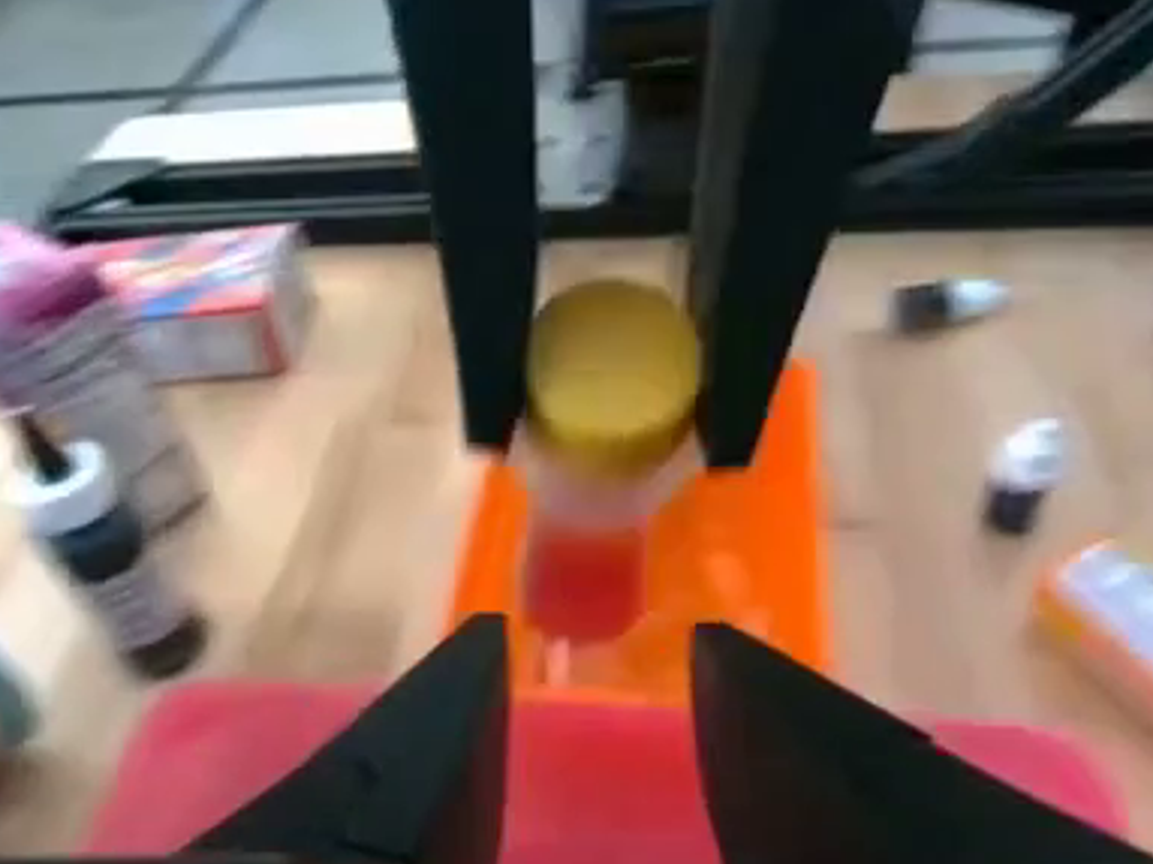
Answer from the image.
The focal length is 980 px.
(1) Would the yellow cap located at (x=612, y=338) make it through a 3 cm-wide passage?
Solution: yes
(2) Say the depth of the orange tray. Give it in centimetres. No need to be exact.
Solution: 35 cm
